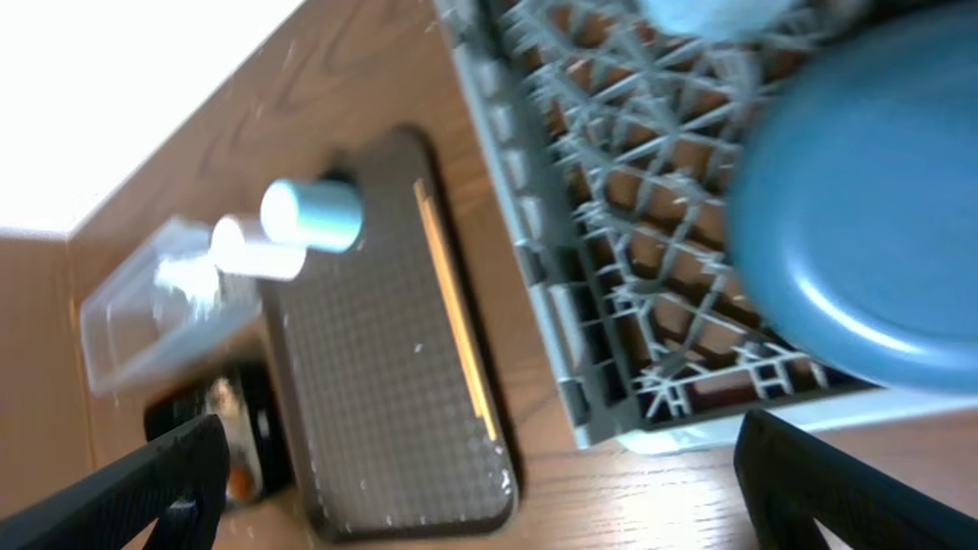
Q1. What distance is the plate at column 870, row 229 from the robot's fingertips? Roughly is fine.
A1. About 24 centimetres.

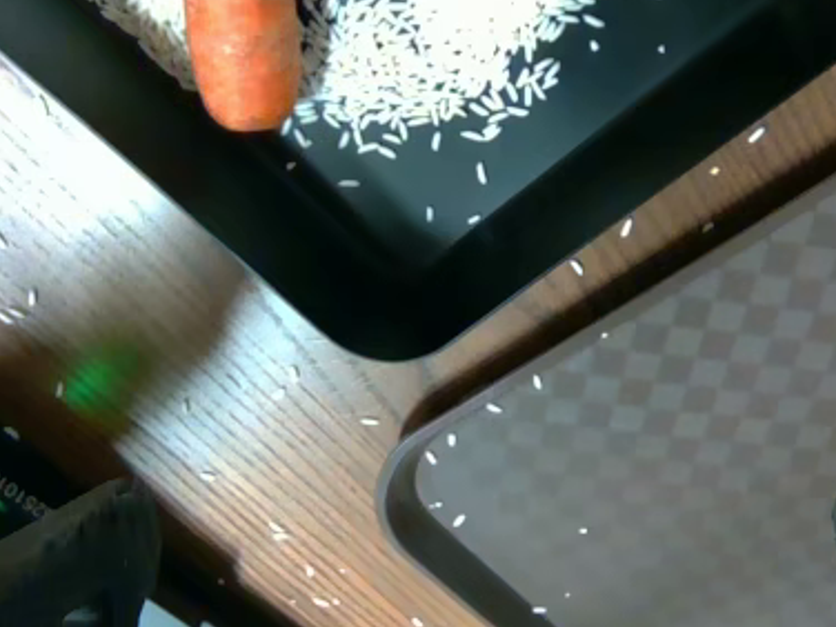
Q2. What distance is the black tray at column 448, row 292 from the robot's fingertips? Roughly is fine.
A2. About 14 centimetres.

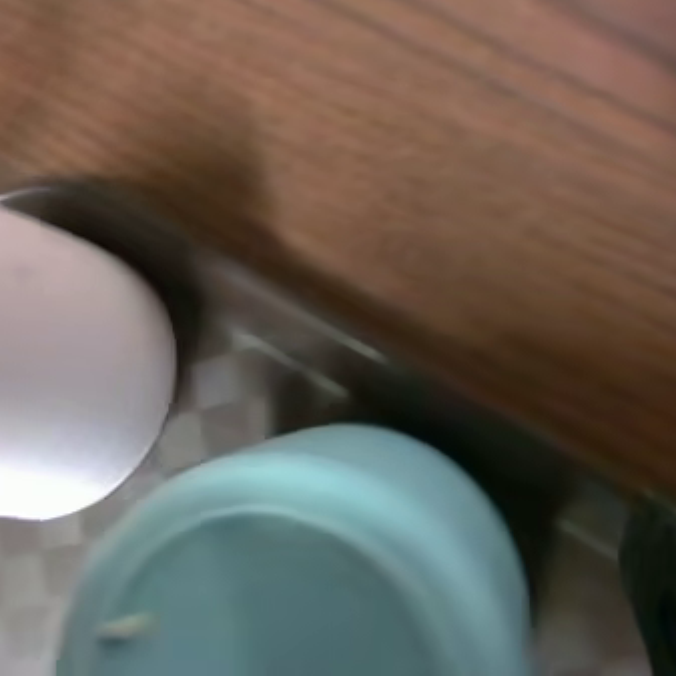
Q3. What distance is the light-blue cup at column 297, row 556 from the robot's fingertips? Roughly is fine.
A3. About 2 centimetres.

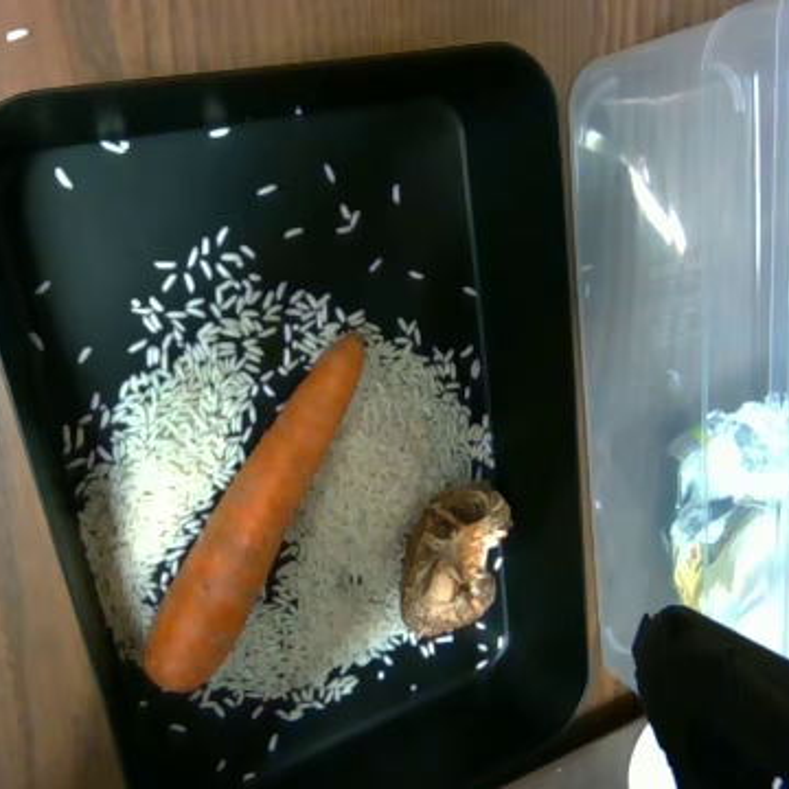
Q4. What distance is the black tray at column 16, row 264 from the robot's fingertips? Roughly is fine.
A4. About 16 centimetres.

